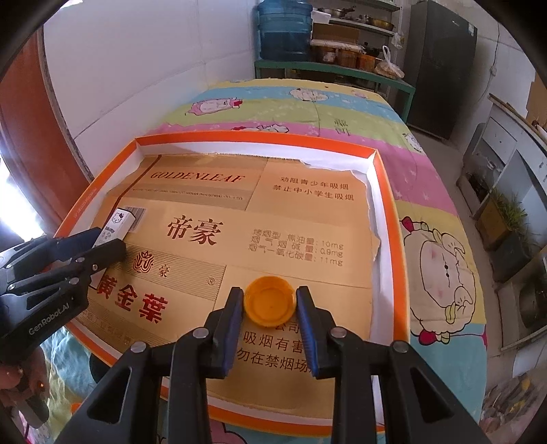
Is it the case that the spot at (x=163, y=171) is closer to the camera than the orange cap at (x=270, y=301)? (yes/no) Answer: No.
Pick the farther one: the spot at (x=381, y=116) or the spot at (x=435, y=299). Answer: spot at (x=381, y=116)
Camera-to-spot at (x=353, y=84) range in millimetres? Answer: 1300
The orange cap at (x=270, y=301) to the spot at (x=435, y=299), how far in millimetres? Answer: 131
The spot at (x=227, y=181) or the spot at (x=341, y=283), farther from camera? Answer: spot at (x=227, y=181)
What's the distance to the spot at (x=245, y=110) from the camera position in millimetres? Answer: 317
